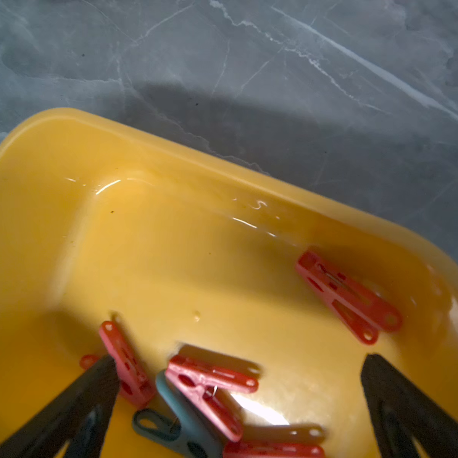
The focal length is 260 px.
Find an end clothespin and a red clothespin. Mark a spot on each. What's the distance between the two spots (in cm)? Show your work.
End clothespin: pixel (187, 436), depth ≈ 14.7 cm
Red clothespin: pixel (365, 312), depth ≈ 12.8 cm
Gap across the image ≈ 11.7 cm
Depth gap = 14.7 - 12.8 = 1.9 cm
Total distance = sqrt(gap across the image^2 + depth gap^2) = sqrt(11.7^2 + 1.9^2) = 11.9 cm
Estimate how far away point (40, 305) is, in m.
0.179
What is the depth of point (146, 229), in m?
0.181
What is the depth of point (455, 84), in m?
0.147
